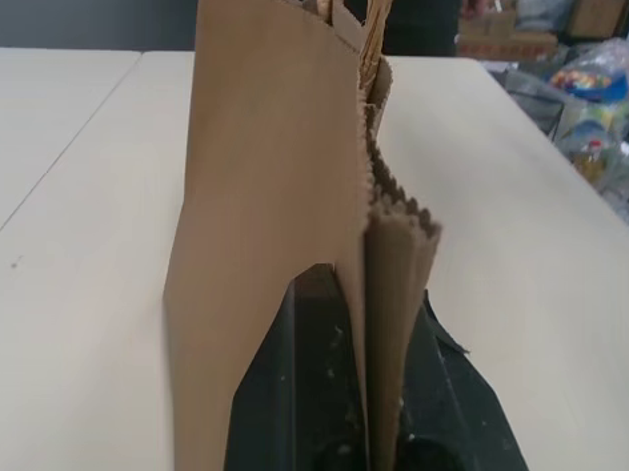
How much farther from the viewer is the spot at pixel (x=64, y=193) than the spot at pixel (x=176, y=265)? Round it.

Approx. 11 cm.

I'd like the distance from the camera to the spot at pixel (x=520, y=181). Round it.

Approx. 38 cm.

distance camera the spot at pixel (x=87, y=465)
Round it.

Approx. 19 cm.

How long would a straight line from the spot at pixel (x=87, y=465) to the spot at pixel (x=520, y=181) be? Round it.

Approx. 32 cm.

